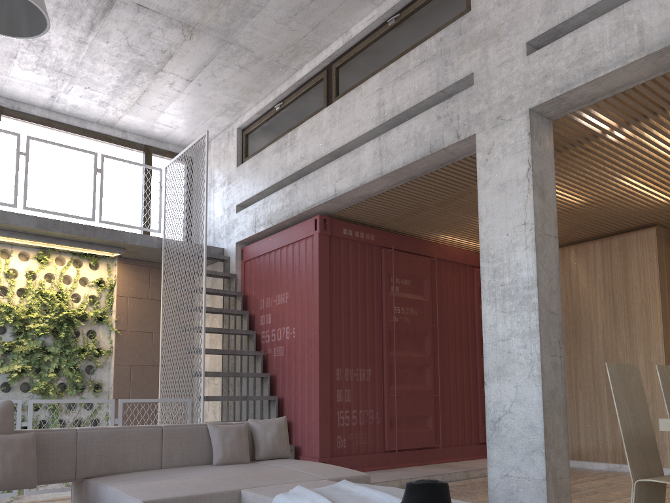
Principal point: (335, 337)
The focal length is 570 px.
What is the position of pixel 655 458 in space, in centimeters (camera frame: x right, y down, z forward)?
(187, 70, 335)

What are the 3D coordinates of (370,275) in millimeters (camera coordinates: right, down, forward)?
(450, -804, 7373)

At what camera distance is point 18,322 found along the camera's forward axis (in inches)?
300

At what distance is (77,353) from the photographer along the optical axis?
8074 mm

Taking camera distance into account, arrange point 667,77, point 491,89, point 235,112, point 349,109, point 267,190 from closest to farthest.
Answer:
point 667,77 → point 491,89 → point 349,109 → point 267,190 → point 235,112

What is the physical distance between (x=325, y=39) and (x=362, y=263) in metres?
2.63

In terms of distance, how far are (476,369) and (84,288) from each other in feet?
19.2

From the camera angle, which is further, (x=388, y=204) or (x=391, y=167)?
(x=388, y=204)

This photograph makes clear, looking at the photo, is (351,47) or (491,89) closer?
(491,89)

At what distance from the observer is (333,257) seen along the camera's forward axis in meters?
7.03

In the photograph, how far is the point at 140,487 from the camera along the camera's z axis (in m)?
3.55

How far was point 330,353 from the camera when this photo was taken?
6.87 meters

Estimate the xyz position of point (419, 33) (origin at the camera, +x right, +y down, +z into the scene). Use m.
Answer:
(0.84, -3.03, 5.71)

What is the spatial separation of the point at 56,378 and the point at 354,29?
591 centimetres

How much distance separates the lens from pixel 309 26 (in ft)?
21.0

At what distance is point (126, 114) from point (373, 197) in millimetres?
4272

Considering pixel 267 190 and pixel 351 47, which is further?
pixel 267 190

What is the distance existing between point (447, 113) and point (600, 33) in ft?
4.69

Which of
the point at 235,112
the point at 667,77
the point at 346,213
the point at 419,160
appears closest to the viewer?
the point at 667,77

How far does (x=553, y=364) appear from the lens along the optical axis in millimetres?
4424

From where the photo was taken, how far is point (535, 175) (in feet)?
14.8

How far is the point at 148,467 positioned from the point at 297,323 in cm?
319

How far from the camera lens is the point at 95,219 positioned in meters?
8.48
